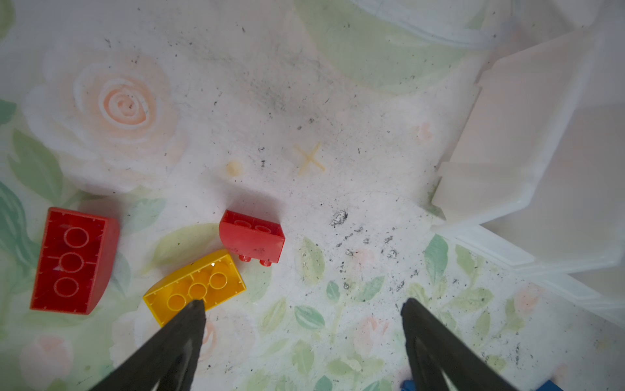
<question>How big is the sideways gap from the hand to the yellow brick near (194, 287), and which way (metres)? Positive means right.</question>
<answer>-0.082</answer>
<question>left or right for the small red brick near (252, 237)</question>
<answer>left</answer>
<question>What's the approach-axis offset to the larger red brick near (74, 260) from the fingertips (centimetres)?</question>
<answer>4.6</answer>
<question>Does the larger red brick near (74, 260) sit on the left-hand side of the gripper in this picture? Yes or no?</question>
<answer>Yes</answer>
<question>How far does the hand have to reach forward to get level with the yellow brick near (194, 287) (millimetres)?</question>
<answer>52</answer>
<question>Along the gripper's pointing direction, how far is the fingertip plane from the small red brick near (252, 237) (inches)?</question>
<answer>2.4</answer>
